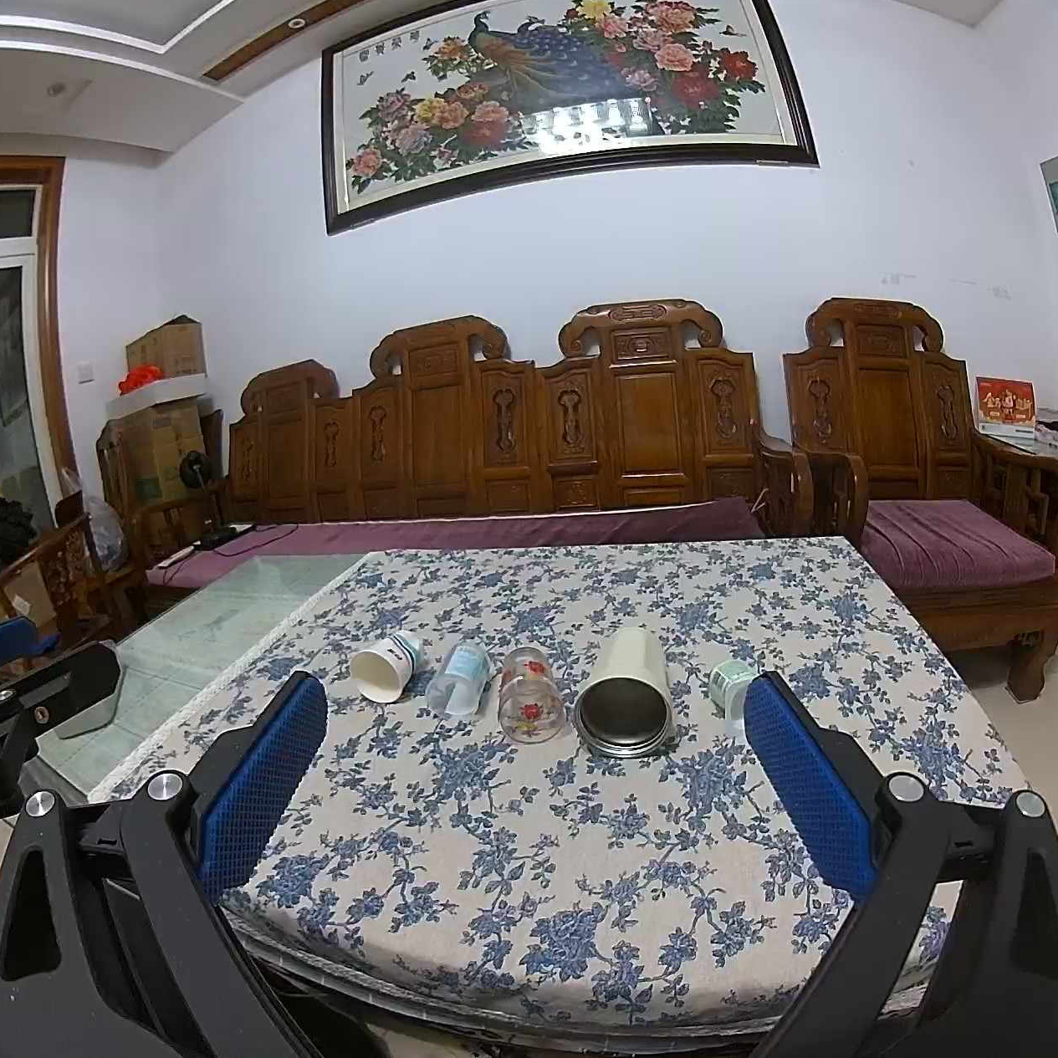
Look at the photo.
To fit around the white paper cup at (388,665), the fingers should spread 6.5 centimetres.
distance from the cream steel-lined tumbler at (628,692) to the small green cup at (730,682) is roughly 10.8 centimetres
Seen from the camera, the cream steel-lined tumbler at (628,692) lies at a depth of 44.4 centimetres.
